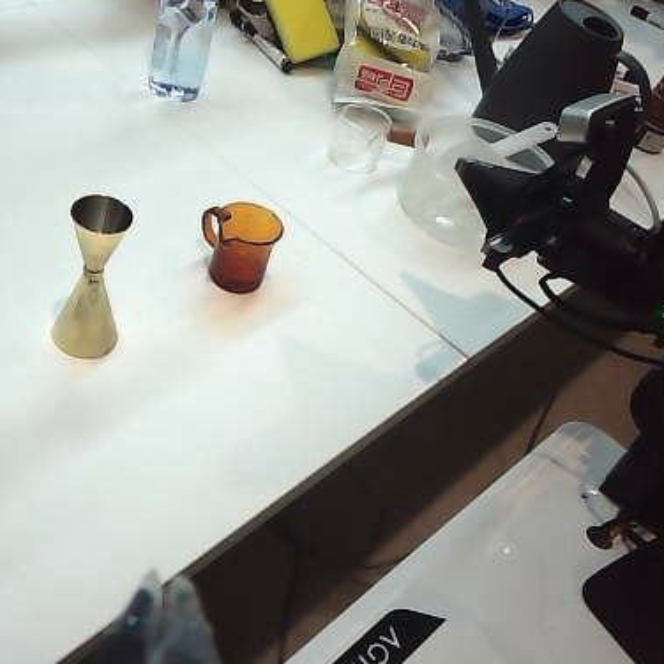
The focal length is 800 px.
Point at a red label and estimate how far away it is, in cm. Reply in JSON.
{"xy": [371, 80], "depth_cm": 97.0}
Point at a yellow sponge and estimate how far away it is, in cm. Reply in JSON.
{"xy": [297, 6], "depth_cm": 103.3}
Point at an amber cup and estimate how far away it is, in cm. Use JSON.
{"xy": [242, 230], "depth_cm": 69.7}
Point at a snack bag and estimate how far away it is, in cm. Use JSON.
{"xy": [391, 45], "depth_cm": 98.3}
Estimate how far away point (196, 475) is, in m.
0.569
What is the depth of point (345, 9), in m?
1.033
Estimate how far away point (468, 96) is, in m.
1.096
